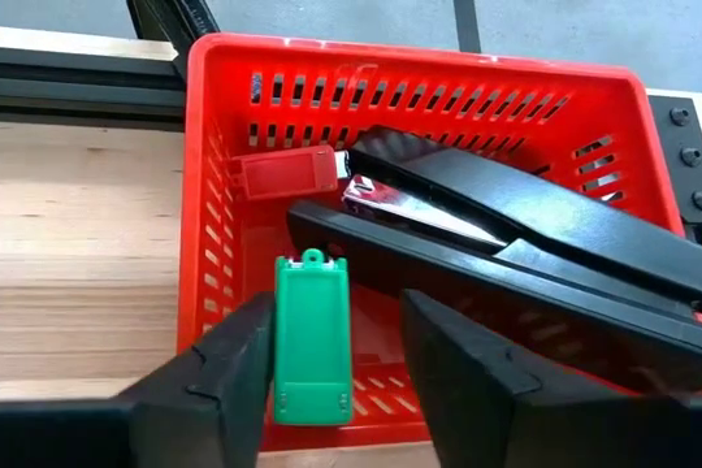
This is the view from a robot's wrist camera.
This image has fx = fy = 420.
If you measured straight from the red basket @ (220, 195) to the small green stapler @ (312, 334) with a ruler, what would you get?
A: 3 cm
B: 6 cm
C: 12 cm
B: 6 cm
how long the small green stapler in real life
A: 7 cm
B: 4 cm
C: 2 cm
B: 4 cm
